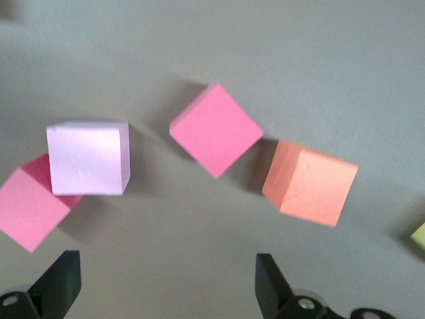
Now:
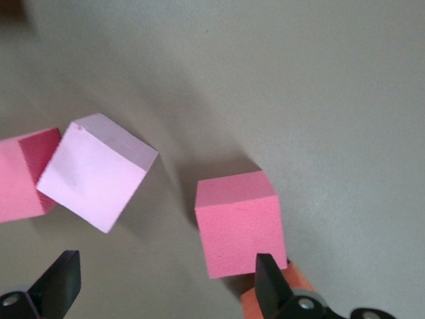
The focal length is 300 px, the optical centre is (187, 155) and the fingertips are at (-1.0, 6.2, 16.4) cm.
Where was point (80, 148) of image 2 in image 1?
[64, 143]
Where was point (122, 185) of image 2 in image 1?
[109, 150]
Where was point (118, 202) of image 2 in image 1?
[115, 164]
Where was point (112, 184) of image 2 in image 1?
[102, 154]
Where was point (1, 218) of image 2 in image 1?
[44, 232]
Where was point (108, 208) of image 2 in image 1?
[111, 173]
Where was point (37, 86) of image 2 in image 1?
[13, 132]
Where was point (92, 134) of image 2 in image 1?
[66, 128]
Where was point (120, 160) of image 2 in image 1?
[97, 135]
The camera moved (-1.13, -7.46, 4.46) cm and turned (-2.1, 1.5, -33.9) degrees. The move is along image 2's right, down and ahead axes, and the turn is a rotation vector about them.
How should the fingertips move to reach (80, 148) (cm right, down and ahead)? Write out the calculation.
In image 1: (64, 143)
Lens distortion: small
With the camera's turn undone = (64, 143) rotated by (2.1, -1.5, 33.9) degrees = (86, 62)
Parallax in y = 62 - 148 = -86 px
Pixels from centre = 62 - 155 = -93 px
Depth = (focal length · move down - pixels from centre · move ahead) / parallax = (300 · (-7.46) - (-93) · 4.46) / (-86) = (-2238 - (-414.78)) / (-86) = -1823.22 / (-86) = 21.2 cm
Right of the camera = (x - centre x) · depth / focal length = (80 - 187) · 21.2 / 300 = -7.6 cm
Down from the camera = (y - centre y) · depth / focal length = (148 - 155) · 21.2 / 300 = -0.5 cm
From the fingertips = (right, down, depth) - fingertips = (-7.6, -0.5, 21.2) - (-1.0, 6.2, 16.4) = (-6.6, -6.7, 4.8) cm
Between the fingers? no
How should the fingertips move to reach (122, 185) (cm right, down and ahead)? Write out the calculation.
In image 1: (109, 150)
Lens distortion: small
With the camera's turn undone = (109, 150) rotated by (2.1, -1.5, 33.9) degrees = (120, 94)
Parallax in y = 94 - 185 = -91 px
Pixels from centre = 94 - 155 = -61 px
Depth = (focal length · move down - pixels from centre · move ahead) / parallax = (300 · (-7.46) - (-61) · 4.46) / (-91) = (-2238 - (-272.06)) / (-91) = -1965.94 / (-91) = 21.6 cm
Right of the camera = (x - centre x) · depth / focal length = (122 - 187) · 21.6 / 300 = -4.7 cm
Down from the camera = (y - centre y) · depth / focal length = (185 - 155) · 21.6 / 300 = 2.2 cm
From the fingertips = (right, down, depth) - fingertips = (-4.7, 2.2, 21.6) - (-1.0, 6.2, 16.4) = (-3.7, -4.0, 5.2) cm
Between the fingers? no
